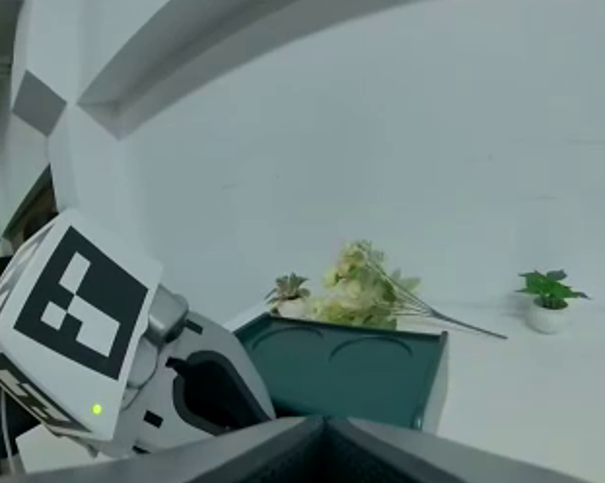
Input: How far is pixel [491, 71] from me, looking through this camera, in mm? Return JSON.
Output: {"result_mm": 392}
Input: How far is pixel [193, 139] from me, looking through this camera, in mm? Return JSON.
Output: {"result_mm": 803}
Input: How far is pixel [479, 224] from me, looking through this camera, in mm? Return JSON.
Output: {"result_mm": 446}
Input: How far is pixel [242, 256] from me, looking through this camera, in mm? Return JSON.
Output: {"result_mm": 774}
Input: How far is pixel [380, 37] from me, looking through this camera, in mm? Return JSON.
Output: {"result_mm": 482}
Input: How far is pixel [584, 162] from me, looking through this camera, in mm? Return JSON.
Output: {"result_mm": 334}
